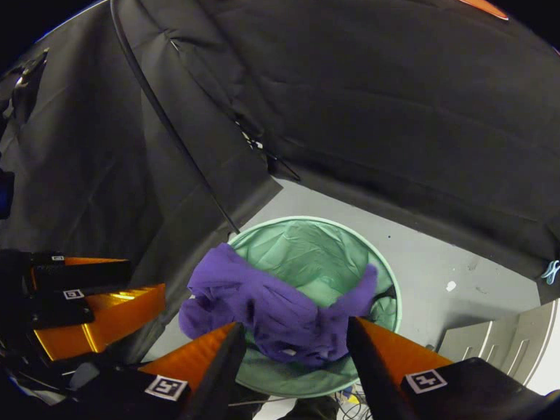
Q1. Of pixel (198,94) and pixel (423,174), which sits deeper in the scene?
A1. pixel (198,94)

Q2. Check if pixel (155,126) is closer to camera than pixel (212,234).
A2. yes

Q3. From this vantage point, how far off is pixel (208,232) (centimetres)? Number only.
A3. 108.2

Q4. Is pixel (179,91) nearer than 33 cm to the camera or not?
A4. no

